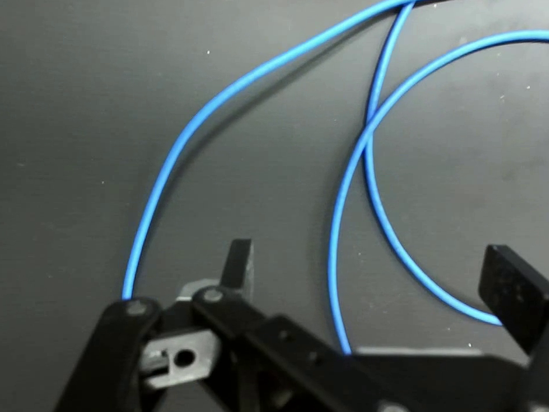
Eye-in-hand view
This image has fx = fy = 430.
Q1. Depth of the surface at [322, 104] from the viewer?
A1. ~0.281 meters

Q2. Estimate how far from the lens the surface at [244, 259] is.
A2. ~0.138 meters

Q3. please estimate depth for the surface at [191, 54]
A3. ~0.278 meters

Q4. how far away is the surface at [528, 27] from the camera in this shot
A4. ~0.274 meters

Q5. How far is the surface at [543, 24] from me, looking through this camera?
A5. ~0.273 meters

